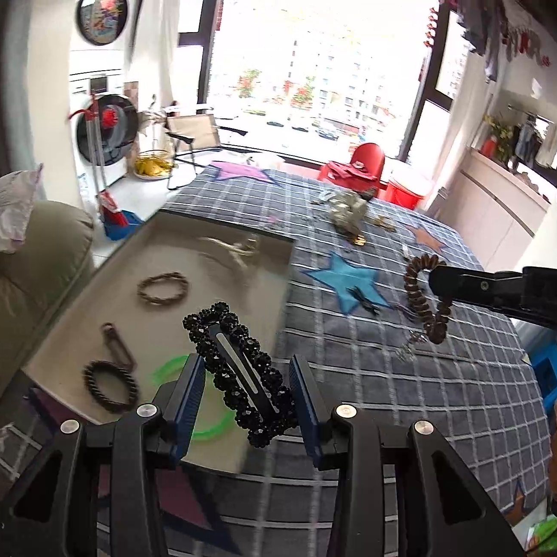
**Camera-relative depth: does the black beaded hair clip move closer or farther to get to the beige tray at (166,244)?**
farther

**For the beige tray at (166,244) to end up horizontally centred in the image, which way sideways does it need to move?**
right

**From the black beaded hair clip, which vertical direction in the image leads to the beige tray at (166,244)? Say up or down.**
up

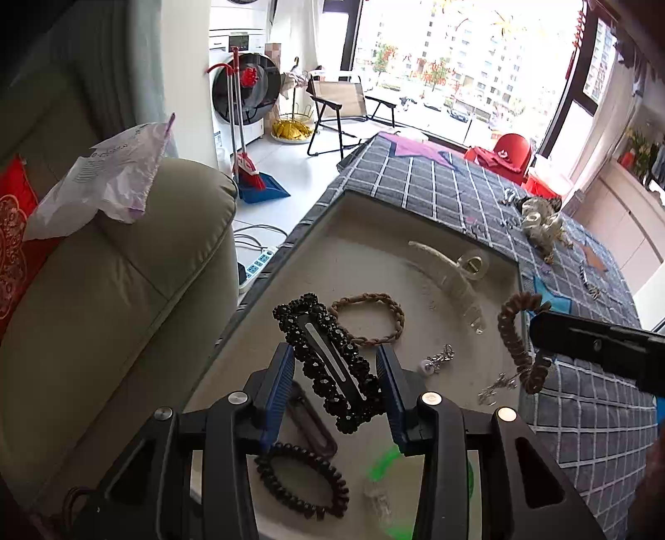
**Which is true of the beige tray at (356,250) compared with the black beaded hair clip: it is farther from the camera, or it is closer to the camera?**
farther

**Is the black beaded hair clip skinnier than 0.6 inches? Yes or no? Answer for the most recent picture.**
No

